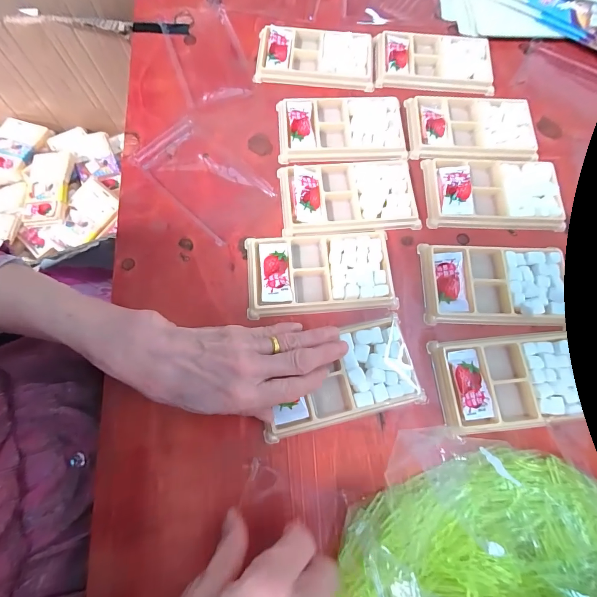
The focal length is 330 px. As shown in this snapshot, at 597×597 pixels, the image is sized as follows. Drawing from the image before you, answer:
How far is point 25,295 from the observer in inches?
9.94

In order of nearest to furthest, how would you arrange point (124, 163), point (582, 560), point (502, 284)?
point (582, 560), point (502, 284), point (124, 163)

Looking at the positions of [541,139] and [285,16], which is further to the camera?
[285,16]

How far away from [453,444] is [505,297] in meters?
0.139

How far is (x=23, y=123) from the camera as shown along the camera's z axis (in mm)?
647

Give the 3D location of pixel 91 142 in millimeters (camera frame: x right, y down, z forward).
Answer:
(-397, -298, 633)

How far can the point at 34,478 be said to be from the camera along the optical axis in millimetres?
257

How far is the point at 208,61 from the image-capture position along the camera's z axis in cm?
39.3

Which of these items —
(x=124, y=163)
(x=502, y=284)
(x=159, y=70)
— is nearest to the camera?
(x=502, y=284)

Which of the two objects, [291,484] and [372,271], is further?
[372,271]

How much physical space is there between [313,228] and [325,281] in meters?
0.055

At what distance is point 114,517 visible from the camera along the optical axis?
253mm

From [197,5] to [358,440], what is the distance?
53.5 cm

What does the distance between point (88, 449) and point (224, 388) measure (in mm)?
170

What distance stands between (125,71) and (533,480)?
780mm

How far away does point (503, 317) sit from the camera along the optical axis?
297 millimetres

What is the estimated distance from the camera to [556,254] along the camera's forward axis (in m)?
0.312

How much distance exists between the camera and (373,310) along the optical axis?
305 millimetres

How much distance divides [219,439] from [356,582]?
13.9 centimetres

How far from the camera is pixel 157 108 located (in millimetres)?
368

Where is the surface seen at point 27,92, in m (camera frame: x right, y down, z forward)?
(-0.494, -0.375, 0.603)

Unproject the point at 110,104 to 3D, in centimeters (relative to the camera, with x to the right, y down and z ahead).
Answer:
(-35.9, -37.1, 63.2)
